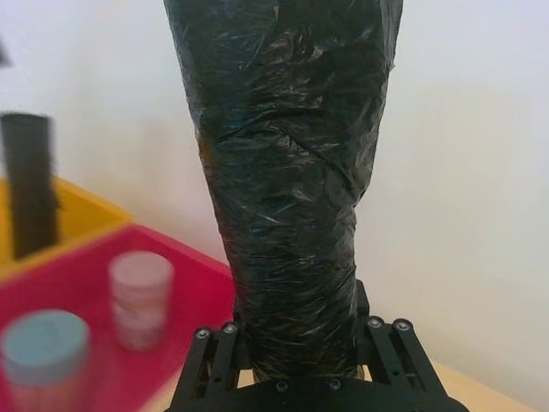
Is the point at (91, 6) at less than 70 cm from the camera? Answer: yes
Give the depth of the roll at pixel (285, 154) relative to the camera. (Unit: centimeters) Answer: The distance between the lens and the roll at pixel (285, 154) is 9.4 cm.
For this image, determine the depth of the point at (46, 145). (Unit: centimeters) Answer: From the lens, the point at (46, 145) is about 38.5 cm away.
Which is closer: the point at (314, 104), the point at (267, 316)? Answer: In the depth comparison of the point at (314, 104) and the point at (267, 316), the closer one is the point at (314, 104).
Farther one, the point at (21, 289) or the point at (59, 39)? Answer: Checking the point at (21, 289) against the point at (59, 39), the farther from the camera turns out to be the point at (59, 39).
